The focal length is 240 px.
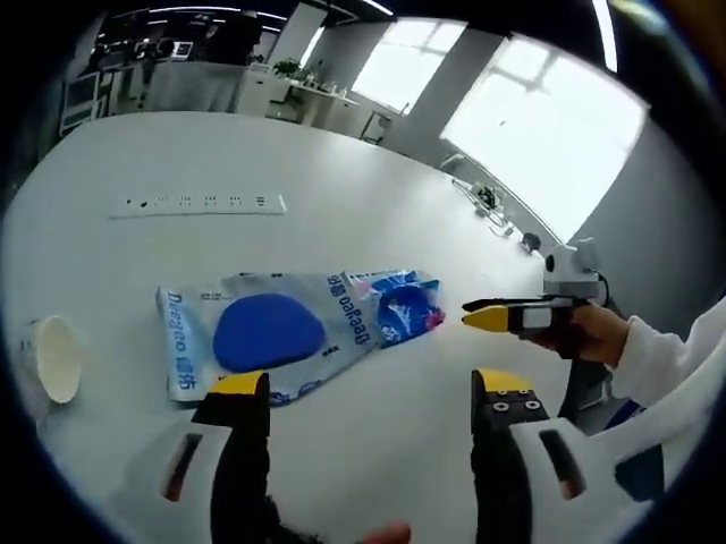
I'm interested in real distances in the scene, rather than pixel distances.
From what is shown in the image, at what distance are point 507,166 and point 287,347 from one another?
7.900 ft

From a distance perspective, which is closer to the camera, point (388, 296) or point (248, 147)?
point (388, 296)

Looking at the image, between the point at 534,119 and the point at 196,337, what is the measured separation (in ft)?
8.604

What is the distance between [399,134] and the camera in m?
2.672

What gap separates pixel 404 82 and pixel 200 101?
265.0 cm

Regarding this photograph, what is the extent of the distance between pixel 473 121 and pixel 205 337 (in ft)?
8.999

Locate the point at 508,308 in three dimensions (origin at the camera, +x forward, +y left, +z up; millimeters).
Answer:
(218, -145, -41)

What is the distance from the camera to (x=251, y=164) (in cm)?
41.3

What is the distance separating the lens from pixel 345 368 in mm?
229

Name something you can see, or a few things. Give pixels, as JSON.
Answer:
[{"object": "clear plastic pack", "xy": [352, 323]}]

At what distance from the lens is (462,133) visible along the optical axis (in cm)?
213.1

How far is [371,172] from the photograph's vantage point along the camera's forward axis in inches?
26.87

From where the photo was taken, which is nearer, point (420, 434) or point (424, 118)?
point (420, 434)

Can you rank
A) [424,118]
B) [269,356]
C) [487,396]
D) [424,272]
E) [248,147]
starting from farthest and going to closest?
[424,118], [248,147], [424,272], [269,356], [487,396]

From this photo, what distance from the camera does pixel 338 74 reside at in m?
3.544

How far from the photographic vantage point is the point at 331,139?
77.3 centimetres

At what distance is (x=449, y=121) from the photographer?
2172 mm

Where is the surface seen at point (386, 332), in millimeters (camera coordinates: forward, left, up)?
(277, -19, -75)
